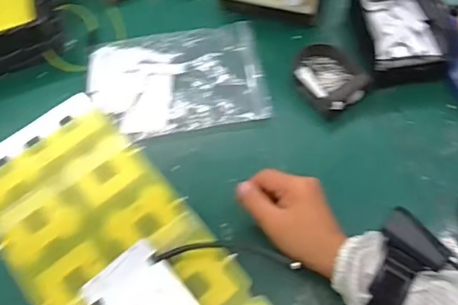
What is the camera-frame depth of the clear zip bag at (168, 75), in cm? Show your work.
Edge pixels: (90, 97), (262, 68)
True span parallel to the image plane ~ 24.1 cm
Span in the image = sqrt((262 - 90)**2 + (97 - 68)**2) = 174 px
Focal length ~ 490 px
Depth = focal length * true span / span in the image = 490 * 24.1 / 174 = 67.9 cm
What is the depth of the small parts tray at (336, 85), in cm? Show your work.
Edge pixels: (301, 49), (355, 104)
True span parallel to the image plane ~ 10.3 cm
Span in the image = sqrt((355 - 301)**2 + (104 - 49)**2) = 77 px
Depth = focal length * true span / span in the image = 490 * 10.3 / 77 = 65.5 cm
